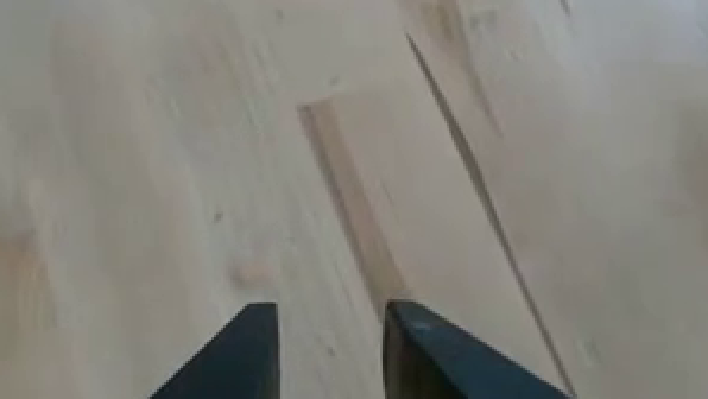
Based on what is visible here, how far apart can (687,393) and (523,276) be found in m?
0.057

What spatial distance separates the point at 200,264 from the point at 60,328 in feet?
0.145

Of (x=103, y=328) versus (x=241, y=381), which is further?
(x=103, y=328)

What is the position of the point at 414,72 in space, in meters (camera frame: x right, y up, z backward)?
(0.019, 0.041, -0.256)

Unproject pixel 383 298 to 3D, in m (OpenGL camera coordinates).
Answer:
(0.008, -0.029, -0.230)

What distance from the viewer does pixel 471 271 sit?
23.6 centimetres

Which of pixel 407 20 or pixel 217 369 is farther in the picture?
pixel 407 20

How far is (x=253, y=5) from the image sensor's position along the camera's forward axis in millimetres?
256

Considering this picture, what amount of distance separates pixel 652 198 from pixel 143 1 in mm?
175

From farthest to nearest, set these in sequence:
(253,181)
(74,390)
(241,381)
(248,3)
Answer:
(248,3)
(253,181)
(74,390)
(241,381)

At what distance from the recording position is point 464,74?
0.258 m

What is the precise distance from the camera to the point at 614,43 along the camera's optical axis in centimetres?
26.9

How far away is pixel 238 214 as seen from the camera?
0.762 ft

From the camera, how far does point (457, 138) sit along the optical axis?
25.0 centimetres

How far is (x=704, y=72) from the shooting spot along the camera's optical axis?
27.0 cm

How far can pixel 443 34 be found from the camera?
26.2cm

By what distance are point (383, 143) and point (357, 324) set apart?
5.8 centimetres

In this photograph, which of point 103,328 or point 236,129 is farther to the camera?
point 236,129

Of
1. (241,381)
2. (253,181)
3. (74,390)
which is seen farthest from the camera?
(253,181)

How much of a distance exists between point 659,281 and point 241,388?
196 mm

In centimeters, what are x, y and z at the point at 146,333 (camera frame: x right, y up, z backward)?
(-6.0, -3.9, -21.7)

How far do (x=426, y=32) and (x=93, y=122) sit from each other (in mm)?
113

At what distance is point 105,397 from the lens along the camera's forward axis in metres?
0.210
